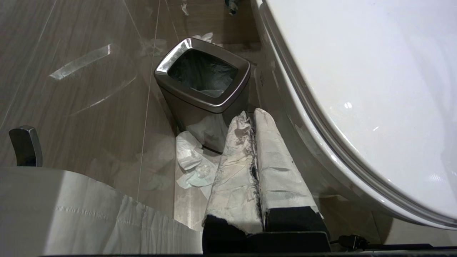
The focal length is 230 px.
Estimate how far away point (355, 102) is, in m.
0.328
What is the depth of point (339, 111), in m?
0.322
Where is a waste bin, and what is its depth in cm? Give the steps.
Location: (202, 73)
Edge pixels: (178, 127), (224, 49)
Size in the image = √((224 - 178)² + (127 - 49)²) = 91 px
Actual size ≈ 27.1 cm
Depth = focal length × actual size / size in the image = 230 × 27.1 / 91 = 68.5 cm
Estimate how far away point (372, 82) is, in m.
0.344
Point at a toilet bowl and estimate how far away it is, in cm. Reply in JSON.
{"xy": [356, 80], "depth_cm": 34.4}
